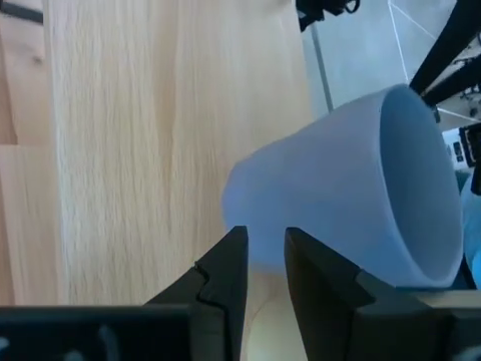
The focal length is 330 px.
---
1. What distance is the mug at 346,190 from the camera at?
0.124 meters
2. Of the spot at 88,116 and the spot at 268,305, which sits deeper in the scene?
the spot at 268,305
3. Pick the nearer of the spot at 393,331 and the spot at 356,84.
the spot at 393,331
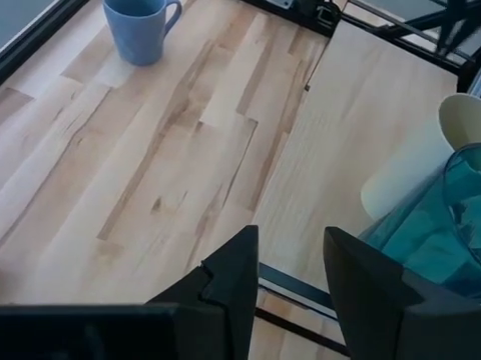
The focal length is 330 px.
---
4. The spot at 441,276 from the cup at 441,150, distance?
0.097 meters
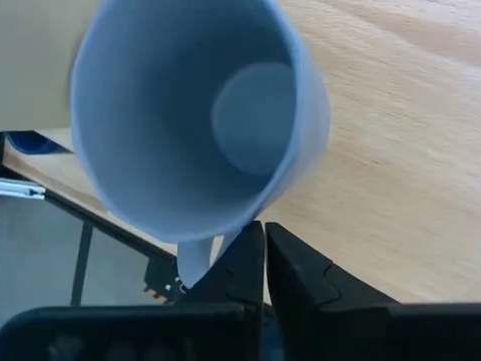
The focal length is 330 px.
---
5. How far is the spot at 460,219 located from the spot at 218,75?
0.138 meters
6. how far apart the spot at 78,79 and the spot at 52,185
0.455 meters
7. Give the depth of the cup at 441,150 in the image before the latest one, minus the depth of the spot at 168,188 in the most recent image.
0.093 meters
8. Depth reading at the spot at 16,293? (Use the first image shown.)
0.231 meters
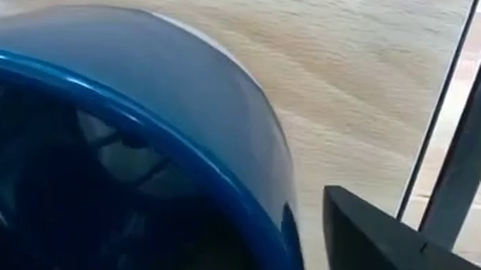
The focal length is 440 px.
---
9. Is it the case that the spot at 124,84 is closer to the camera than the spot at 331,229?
yes
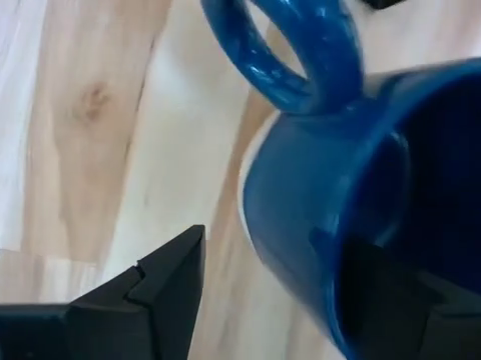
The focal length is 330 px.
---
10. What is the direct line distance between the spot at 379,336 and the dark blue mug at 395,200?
0.092 meters
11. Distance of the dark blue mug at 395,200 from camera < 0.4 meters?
yes
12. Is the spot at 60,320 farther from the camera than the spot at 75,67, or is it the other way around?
the spot at 75,67
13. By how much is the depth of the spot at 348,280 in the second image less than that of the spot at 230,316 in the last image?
0.103 meters
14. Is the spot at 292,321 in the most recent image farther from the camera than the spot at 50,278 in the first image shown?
no
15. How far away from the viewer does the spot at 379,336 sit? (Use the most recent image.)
0.073 meters
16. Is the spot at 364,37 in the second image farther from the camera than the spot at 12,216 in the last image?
yes
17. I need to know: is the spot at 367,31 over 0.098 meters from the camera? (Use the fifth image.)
yes
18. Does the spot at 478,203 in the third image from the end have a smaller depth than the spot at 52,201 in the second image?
yes
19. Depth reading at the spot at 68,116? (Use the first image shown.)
0.140 meters
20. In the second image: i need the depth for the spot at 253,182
0.490 meters
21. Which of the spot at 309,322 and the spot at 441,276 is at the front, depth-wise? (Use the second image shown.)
the spot at 441,276
